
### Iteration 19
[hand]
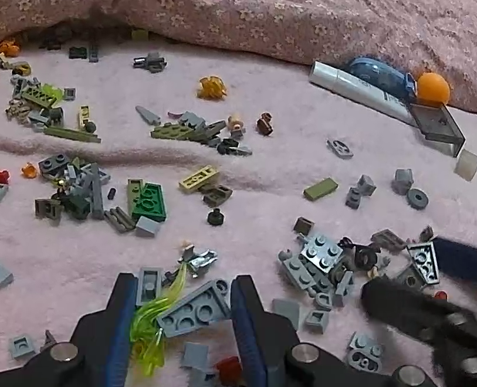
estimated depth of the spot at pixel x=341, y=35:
310 mm
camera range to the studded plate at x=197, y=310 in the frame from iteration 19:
121 mm

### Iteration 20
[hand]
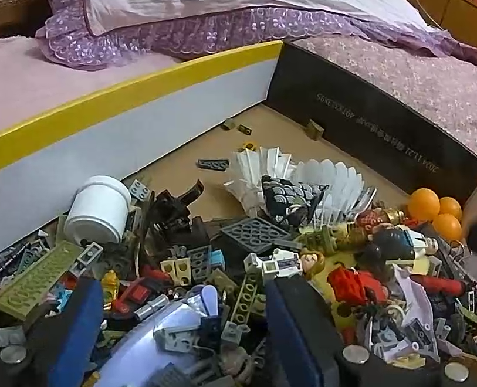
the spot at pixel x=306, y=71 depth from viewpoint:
431 mm

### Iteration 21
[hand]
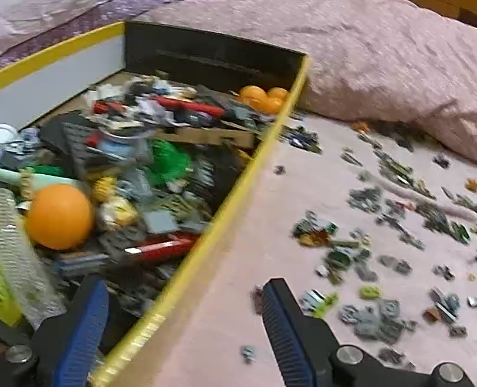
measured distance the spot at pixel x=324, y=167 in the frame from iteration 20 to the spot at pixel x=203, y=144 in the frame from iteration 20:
144 mm
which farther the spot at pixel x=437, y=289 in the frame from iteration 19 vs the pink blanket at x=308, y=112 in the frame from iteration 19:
the pink blanket at x=308, y=112 in the frame from iteration 19
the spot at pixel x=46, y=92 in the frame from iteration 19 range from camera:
223 mm
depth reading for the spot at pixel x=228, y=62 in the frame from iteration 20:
350 mm
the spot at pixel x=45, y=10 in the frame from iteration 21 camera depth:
526 mm
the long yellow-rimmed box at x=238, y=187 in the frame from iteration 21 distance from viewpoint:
226 mm
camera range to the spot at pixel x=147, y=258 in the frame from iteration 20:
217 mm
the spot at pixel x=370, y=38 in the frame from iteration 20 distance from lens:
481 mm
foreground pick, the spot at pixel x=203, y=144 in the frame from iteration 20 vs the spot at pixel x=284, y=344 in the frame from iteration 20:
the spot at pixel x=284, y=344 in the frame from iteration 20
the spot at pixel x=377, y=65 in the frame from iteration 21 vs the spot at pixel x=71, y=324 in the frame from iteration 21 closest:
the spot at pixel x=71, y=324 in the frame from iteration 21
